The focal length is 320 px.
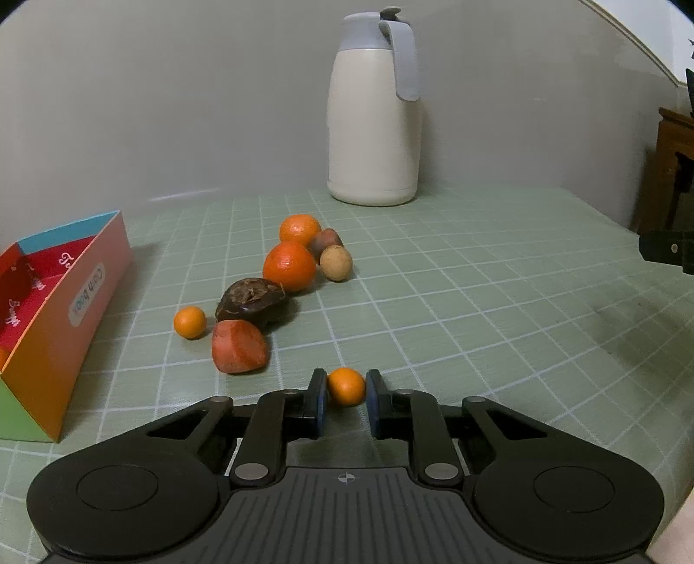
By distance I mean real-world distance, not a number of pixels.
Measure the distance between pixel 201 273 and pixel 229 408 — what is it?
0.205 meters

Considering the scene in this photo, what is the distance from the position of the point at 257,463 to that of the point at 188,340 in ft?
0.515

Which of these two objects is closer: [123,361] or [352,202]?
[123,361]

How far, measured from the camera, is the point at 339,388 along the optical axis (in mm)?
146

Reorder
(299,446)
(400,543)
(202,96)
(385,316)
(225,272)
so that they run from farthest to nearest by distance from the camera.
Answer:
1. (202,96)
2. (225,272)
3. (385,316)
4. (299,446)
5. (400,543)

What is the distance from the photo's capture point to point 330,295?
240 millimetres

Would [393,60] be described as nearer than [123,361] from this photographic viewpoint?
No

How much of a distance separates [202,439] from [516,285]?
0.887ft

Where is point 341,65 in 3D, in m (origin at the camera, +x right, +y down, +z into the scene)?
(-0.009, -0.290, 0.321)

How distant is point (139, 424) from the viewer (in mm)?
136

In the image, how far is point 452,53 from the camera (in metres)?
0.409

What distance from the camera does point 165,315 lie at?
21.5 centimetres

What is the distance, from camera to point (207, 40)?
1.066ft

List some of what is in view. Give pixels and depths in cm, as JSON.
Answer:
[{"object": "dark brown fruit", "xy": [251, 300], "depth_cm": 19.0}, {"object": "grey handle", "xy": [407, 69], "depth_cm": 27.2}, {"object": "small orange kumquat", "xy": [345, 385], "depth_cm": 14.6}, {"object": "red-lined box", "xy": [99, 278], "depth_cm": 20.8}]

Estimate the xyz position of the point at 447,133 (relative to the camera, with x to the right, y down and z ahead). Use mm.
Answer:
(174, -293, 492)

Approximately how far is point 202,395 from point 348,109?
346 millimetres

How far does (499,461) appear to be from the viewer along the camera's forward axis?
2.37 inches

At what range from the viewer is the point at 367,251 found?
301mm
